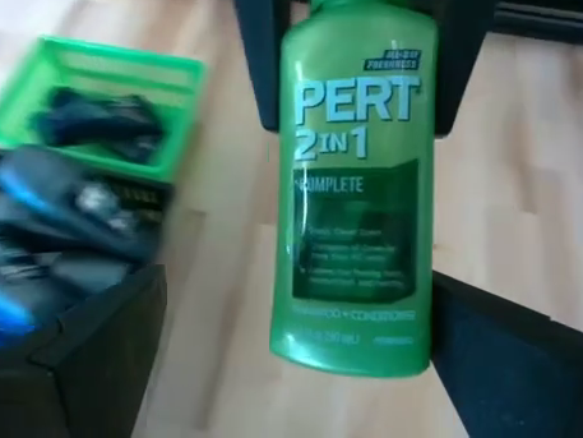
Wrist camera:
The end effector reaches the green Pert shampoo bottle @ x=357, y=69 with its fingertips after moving 0.5 inches to the right, 2.1 inches up and 0.3 inches back.
